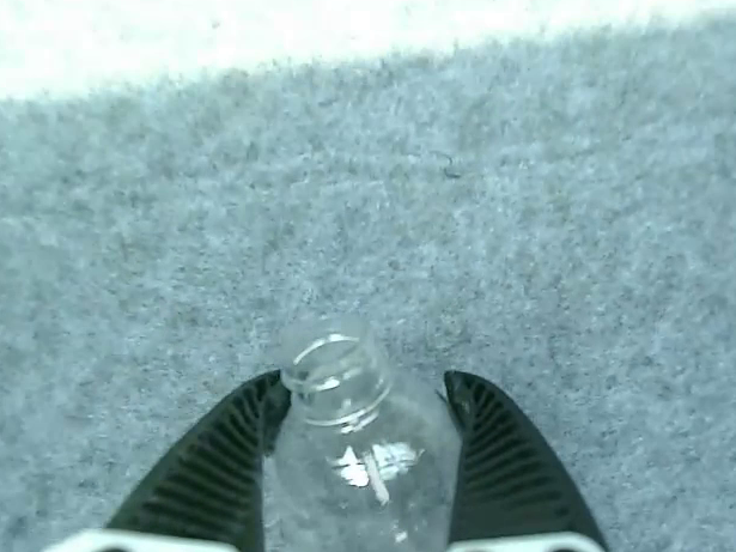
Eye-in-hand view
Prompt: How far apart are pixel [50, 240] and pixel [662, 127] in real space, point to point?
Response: about 0.166 m

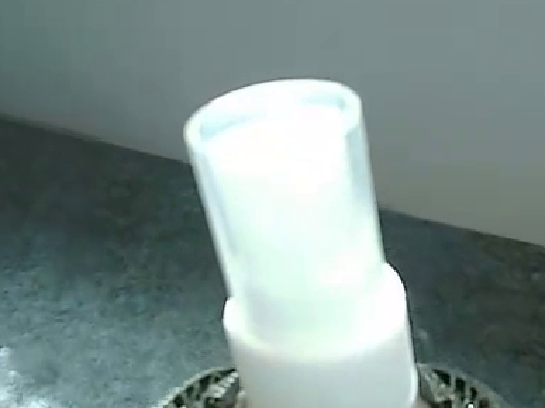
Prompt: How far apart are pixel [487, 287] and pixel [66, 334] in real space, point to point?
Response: about 0.184 m

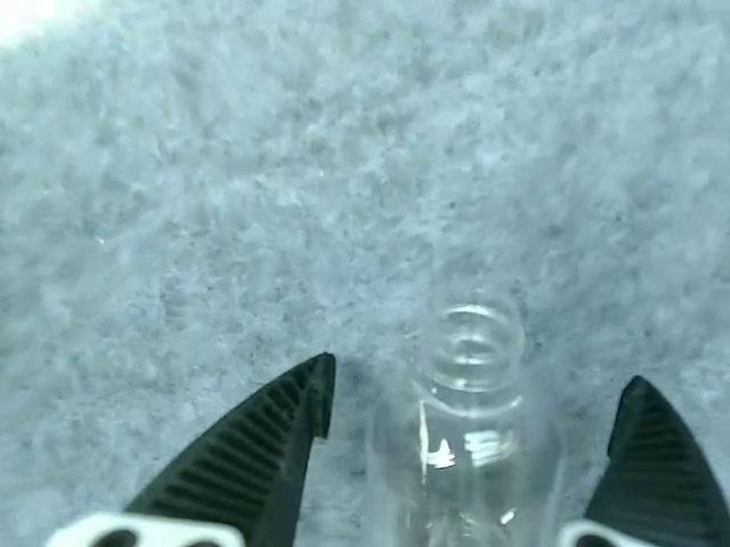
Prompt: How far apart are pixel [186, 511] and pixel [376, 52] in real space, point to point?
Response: about 0.086 m

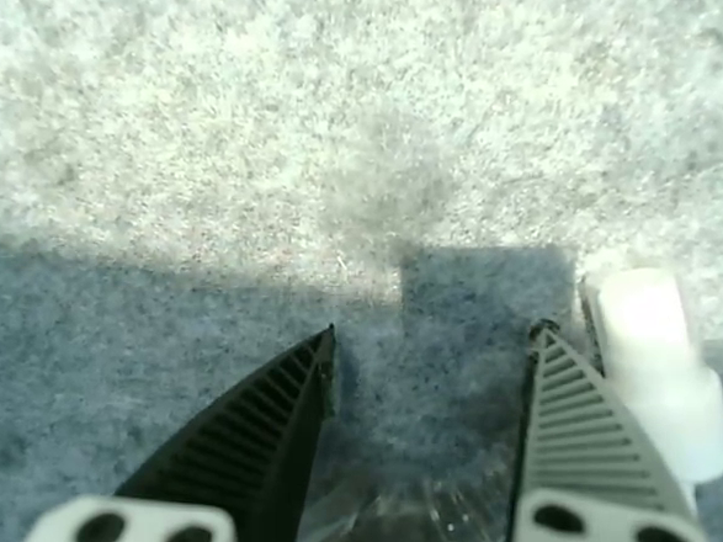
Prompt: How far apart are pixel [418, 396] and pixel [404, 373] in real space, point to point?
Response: about 0.006 m

